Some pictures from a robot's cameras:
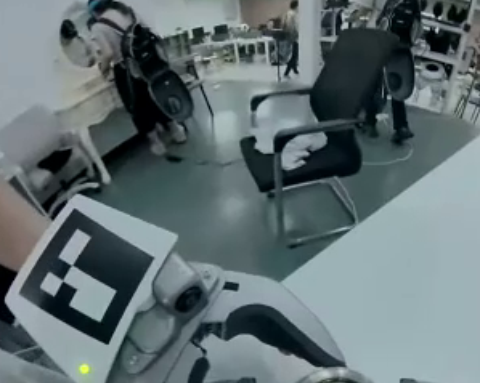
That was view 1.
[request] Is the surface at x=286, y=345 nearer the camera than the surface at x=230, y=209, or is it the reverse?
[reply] surface at x=286, y=345
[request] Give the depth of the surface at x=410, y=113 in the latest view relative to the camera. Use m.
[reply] 2.70
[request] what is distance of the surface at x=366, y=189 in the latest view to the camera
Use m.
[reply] 1.58
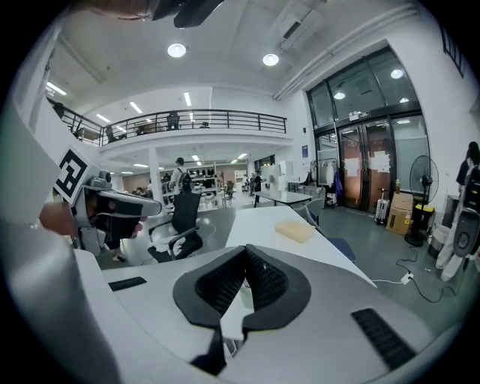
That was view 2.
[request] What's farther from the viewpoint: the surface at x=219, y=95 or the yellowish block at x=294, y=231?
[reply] surface at x=219, y=95
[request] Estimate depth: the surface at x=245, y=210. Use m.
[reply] 1.26
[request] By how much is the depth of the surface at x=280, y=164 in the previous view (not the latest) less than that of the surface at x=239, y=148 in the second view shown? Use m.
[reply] 3.35
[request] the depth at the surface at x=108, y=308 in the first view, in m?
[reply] 0.11
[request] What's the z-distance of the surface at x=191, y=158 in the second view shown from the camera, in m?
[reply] 4.35
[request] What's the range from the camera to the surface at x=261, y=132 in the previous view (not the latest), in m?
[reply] 1.31
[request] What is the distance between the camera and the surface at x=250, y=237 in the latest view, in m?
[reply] 0.69
